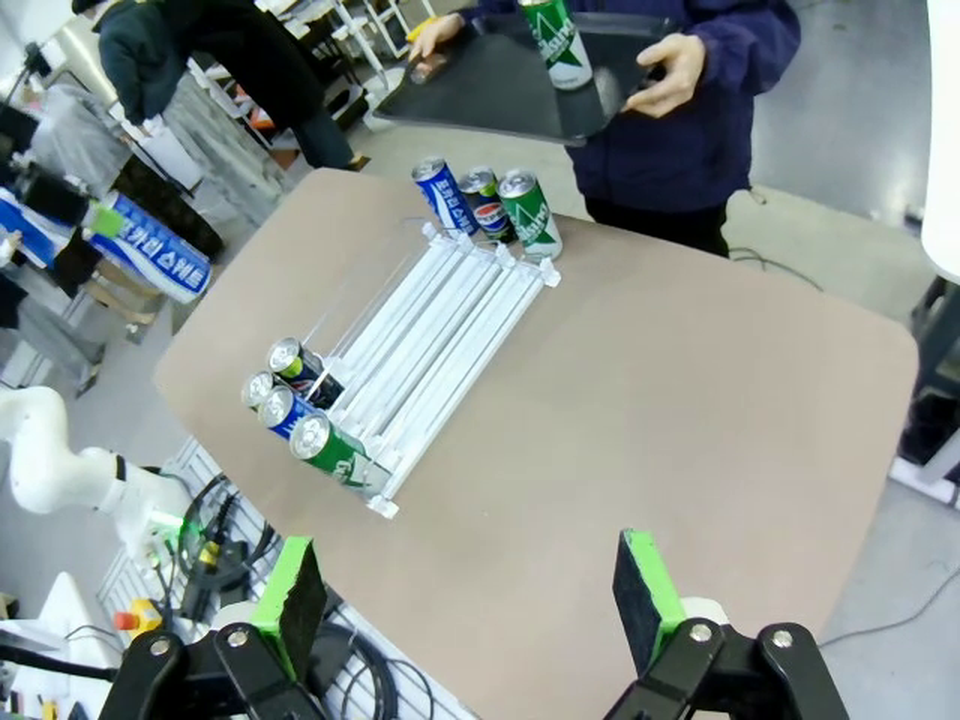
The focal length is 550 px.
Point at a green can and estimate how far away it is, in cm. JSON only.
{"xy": [318, 443], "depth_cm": 54.5}
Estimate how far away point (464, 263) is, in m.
0.785
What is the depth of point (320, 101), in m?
2.243
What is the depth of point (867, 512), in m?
0.433
